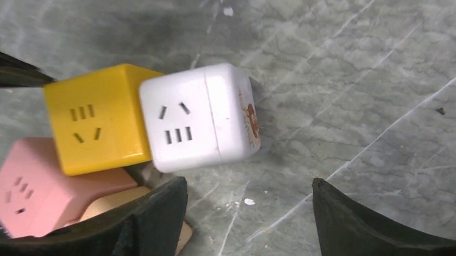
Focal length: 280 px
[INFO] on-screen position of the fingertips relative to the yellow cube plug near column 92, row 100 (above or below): below
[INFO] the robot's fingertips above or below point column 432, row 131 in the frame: below
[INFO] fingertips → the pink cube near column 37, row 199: 136 mm
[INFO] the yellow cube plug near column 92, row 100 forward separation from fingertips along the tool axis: 44 mm
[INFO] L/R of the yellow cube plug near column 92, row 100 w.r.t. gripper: left
